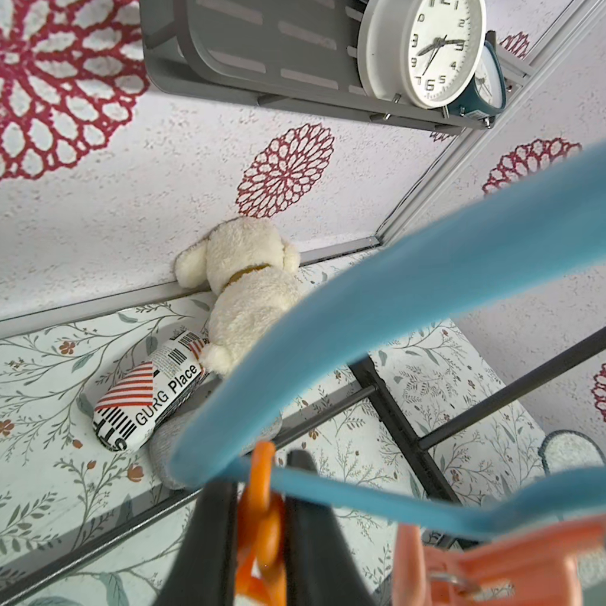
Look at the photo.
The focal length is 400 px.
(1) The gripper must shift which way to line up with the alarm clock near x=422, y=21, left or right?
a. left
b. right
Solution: b.
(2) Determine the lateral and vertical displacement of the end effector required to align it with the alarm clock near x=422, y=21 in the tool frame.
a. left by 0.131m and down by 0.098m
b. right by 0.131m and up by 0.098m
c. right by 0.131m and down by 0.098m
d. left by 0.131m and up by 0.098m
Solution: b.
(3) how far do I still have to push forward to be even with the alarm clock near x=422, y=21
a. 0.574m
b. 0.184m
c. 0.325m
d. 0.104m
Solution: c.
